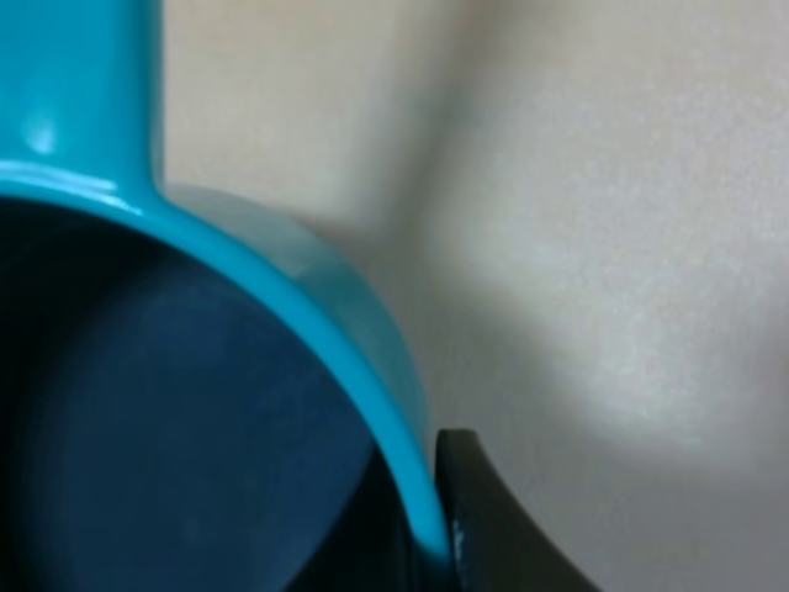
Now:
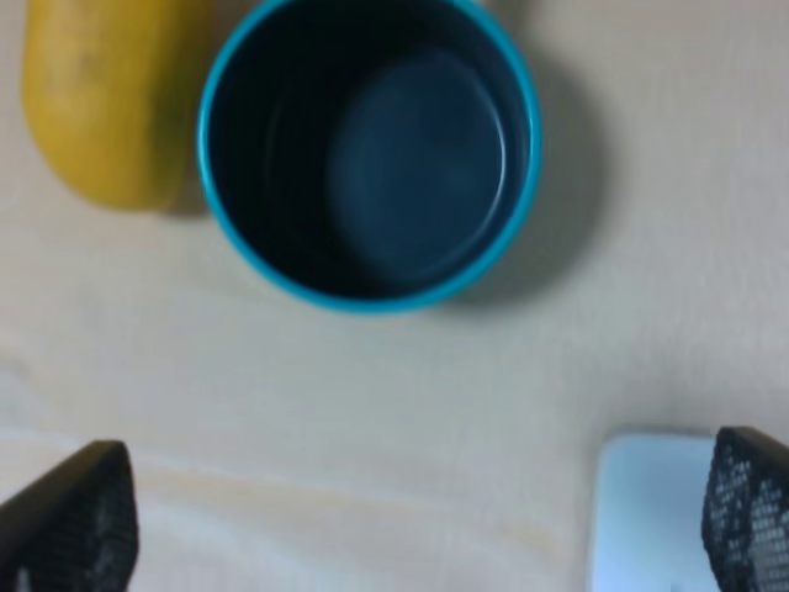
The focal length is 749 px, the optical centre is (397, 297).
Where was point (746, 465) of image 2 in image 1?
on the gripper
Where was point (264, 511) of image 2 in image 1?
out of view
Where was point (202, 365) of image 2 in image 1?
out of view
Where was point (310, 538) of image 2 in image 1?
out of view
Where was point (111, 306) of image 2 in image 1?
out of view
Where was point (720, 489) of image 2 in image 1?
on the gripper
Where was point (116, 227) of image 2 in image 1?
out of view
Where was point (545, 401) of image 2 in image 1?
out of view
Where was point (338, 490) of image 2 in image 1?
out of view
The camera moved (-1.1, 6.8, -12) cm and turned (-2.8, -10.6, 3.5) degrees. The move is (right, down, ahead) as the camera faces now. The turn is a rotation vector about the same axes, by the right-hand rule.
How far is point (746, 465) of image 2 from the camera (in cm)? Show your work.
Same point in image 1: it moves with the camera, so can't triangulate
Estimated depth: about 10.0 cm
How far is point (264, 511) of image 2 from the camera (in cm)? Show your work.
Same point in image 1: out of view, so can't triangulate
Estimated depth: about 32.1 cm
